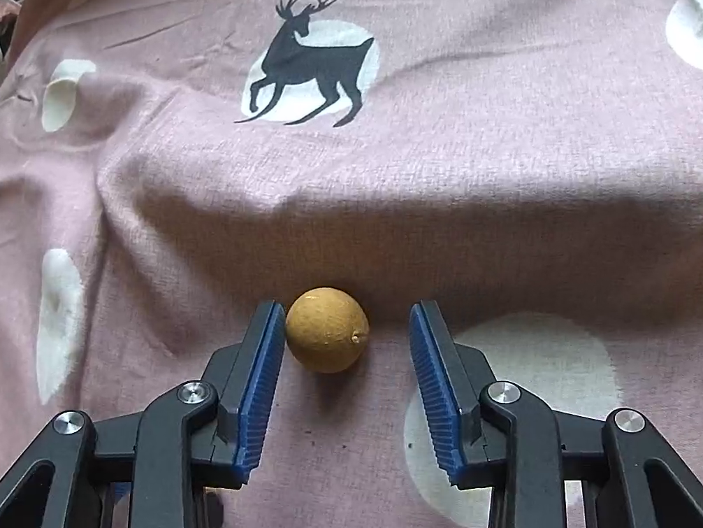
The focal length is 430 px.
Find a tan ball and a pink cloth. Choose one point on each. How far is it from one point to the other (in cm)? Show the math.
Tan ball: at (324, 329), depth: about 11.6 cm
Pink cloth: at (612, 23), depth: about 15.3 cm
Offset in the image plane: about 16.8 cm
Depth offset = 15.3 - 11.6 = 3.7 cm
Distance = sqrt(offset in the image plane^2 + depth offset^2) = sqrt(16.8^2 + 3.7^2) = 17.2 cm
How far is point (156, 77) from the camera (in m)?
0.23
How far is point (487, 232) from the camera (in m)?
0.12
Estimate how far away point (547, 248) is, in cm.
11.2
